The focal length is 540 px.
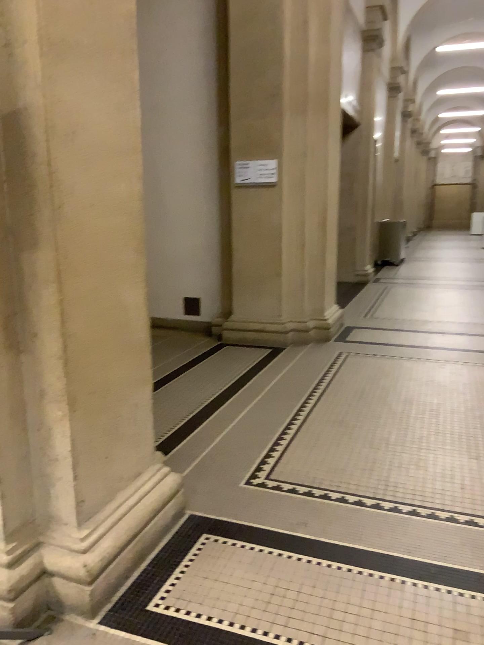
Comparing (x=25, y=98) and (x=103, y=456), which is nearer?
(x=25, y=98)

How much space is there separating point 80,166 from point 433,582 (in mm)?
1944

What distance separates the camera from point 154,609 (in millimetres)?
1865

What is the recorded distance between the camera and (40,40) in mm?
1595

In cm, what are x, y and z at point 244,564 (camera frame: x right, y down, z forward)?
(1, 96, 211)

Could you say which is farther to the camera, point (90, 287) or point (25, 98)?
point (90, 287)

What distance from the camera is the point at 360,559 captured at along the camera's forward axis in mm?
2129

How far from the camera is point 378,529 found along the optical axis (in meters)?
2.33

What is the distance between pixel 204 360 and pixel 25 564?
3216 millimetres

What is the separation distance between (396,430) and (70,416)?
2175 millimetres

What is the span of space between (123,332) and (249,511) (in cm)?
104

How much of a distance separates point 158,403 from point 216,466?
109 centimetres

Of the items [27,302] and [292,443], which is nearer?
[27,302]

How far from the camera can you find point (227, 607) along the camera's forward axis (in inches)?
74.0

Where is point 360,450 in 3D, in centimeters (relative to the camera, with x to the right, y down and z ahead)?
(67, 74, 306)

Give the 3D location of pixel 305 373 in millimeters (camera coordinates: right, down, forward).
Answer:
(521, 440, 4523)

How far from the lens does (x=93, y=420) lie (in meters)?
1.92

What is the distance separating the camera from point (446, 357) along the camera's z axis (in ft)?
16.1

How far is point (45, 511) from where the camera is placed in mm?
1918

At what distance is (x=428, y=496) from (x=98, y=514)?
1549mm

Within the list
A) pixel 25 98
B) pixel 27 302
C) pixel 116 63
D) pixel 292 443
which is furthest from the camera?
pixel 292 443

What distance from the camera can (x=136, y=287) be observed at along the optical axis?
6.95 ft

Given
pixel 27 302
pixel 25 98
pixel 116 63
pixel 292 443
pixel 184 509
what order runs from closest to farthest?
pixel 25 98 → pixel 27 302 → pixel 116 63 → pixel 184 509 → pixel 292 443
